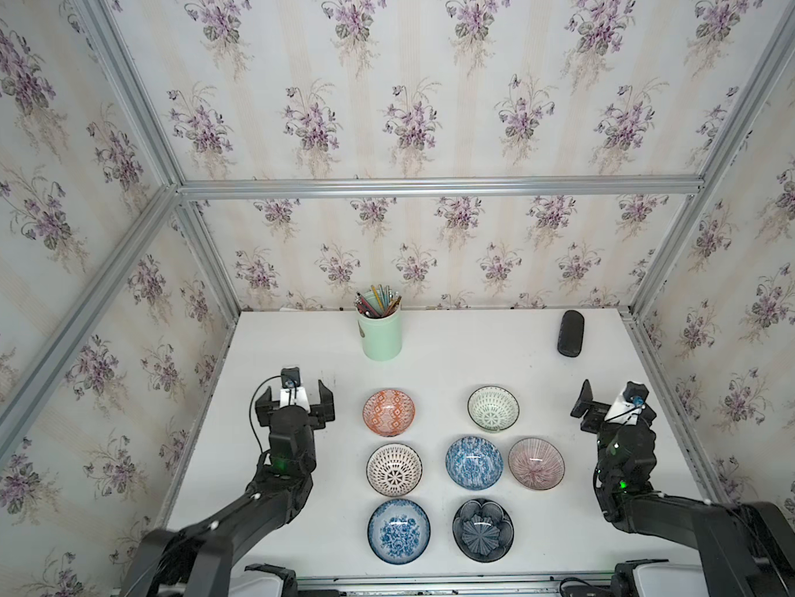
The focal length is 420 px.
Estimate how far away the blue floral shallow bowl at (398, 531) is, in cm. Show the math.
Endpoints: (375, 554), (421, 508)
Physical size ≈ 11.9 cm
Size in the image = √((421 - 375)² + (554 - 508)²) = 65 px
Distance = focal length · physical size / size in the image = 420 · 11.9 / 65 = 76.9 cm
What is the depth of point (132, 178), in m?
0.841
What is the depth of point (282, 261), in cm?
115.2
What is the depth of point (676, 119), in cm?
88.2
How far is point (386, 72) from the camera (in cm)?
82.2
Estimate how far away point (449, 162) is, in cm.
95.7
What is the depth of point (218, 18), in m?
0.746
